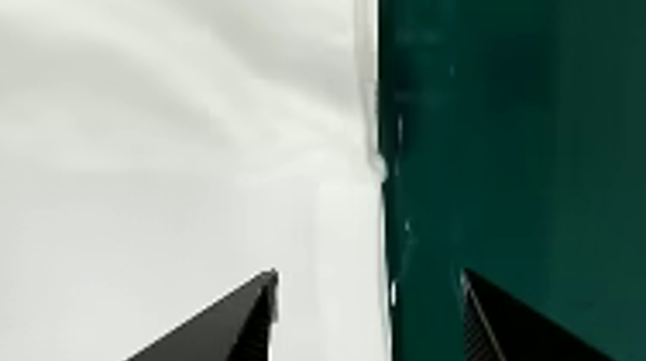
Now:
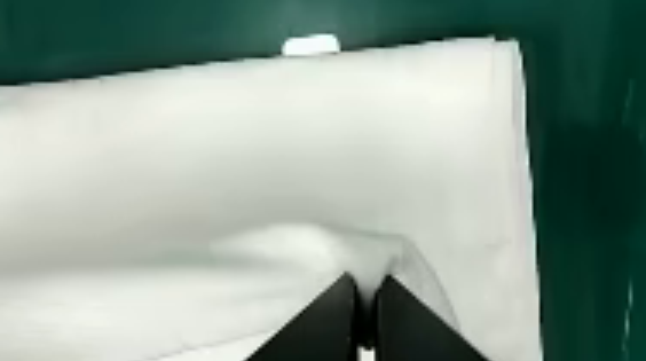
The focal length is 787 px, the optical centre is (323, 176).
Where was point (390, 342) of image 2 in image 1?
on the gripper
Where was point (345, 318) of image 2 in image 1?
on the gripper
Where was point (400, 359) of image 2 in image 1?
on the gripper
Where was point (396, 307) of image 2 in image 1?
on the gripper
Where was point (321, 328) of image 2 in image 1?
on the gripper
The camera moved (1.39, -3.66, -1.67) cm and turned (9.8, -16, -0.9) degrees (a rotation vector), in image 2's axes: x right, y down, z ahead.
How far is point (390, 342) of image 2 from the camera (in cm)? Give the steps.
In image 1: it moves with the camera, so can't triangulate
Estimated depth ≈ 13.2 cm
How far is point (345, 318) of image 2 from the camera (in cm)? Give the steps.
In image 1: it moves with the camera, so can't triangulate
Estimated depth ≈ 14.0 cm
